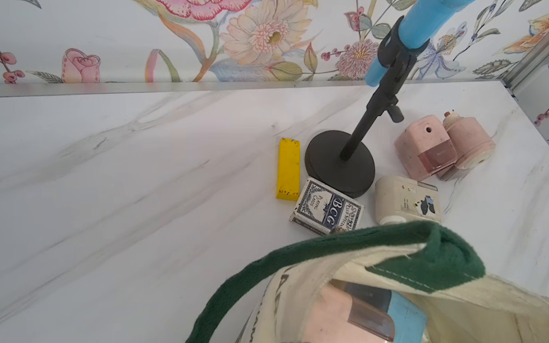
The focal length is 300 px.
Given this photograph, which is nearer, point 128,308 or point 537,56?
point 128,308

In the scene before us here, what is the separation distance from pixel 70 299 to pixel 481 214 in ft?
1.866

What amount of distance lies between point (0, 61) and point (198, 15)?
0.256m

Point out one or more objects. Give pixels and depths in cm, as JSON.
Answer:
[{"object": "blue card box", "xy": [327, 212], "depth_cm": 39.4}, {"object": "yellow bar", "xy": [288, 169], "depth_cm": 42.3}]

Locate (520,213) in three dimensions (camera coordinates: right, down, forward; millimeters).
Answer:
(429, 68, 490)

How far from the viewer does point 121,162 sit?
39.7 cm

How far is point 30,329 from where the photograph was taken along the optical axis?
29.1cm

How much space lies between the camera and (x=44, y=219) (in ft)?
1.134

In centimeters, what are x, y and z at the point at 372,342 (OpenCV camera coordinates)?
(5.7, 9.3, 16.5)

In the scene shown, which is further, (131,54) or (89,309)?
(131,54)

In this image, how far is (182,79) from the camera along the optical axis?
1.673ft

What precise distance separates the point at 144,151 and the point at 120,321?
195mm

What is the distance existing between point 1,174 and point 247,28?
34.7cm

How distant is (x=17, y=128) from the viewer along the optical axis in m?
0.396

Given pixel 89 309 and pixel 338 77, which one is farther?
pixel 338 77

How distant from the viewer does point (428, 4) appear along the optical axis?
271 mm

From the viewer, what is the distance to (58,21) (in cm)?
40.3

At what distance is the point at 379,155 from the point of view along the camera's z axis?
19.39 inches
